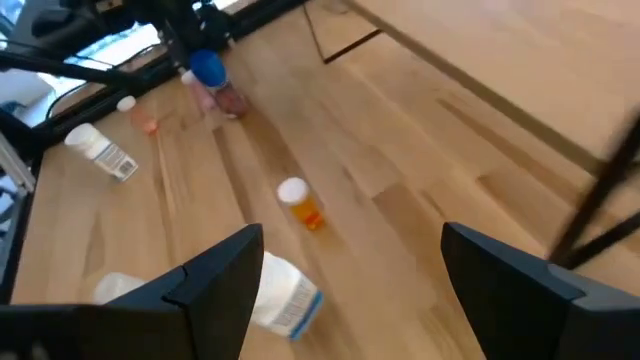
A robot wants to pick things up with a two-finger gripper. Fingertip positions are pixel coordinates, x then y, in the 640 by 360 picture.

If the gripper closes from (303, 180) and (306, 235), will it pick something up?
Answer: Yes

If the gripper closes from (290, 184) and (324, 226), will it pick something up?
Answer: Yes

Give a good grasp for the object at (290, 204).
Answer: [[283, 220], [323, 193]]

